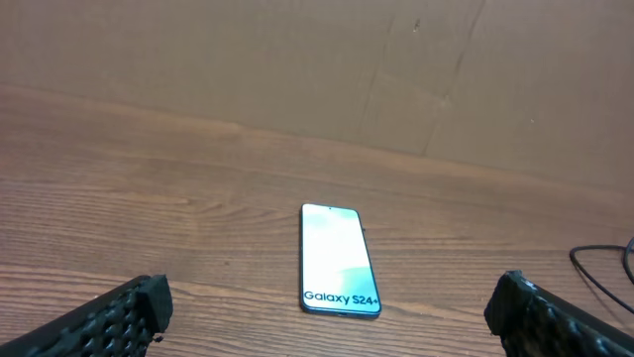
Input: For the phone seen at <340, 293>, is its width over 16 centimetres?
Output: No
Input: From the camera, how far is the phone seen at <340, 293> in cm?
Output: Roughly 30.2 centimetres.
